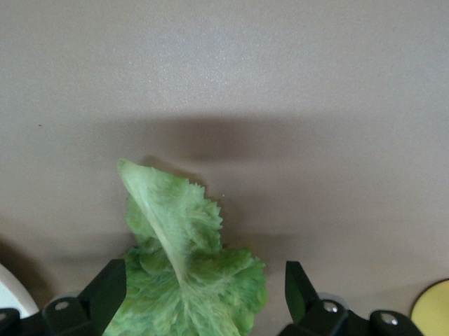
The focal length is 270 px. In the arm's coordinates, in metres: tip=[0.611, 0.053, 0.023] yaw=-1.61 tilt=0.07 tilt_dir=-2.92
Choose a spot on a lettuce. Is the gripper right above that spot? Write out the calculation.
Lettuce: pixel (192, 287)
Going straight down, the gripper lands at: (209, 257)
Error right in the image ≈ -0.011 m
Error up in the image ≈ -0.018 m
Image right, in the arm's axes = (cos(yaw), sin(yaw)) = (cos(-1.61), sin(-1.61)) = (-0.039, -0.999)
Image up, in the arm's axes = (-sin(yaw), cos(yaw)) = (0.999, -0.039)
Move = error right · image right + error up · image up = -0.011 · (-0.039, -0.999) + (-0.018) · (0.999, -0.039) = (-0.018, 0.012) m
New position = tip + move = (0.611, 0.053) + (-0.018, 0.012) = (0.593, 0.065) m
Distance to move = √((-0.018)² + 0.012²) = 0.022 m
Lined up (within 0.02 m)? 0.022 ≥ 0.02, so no
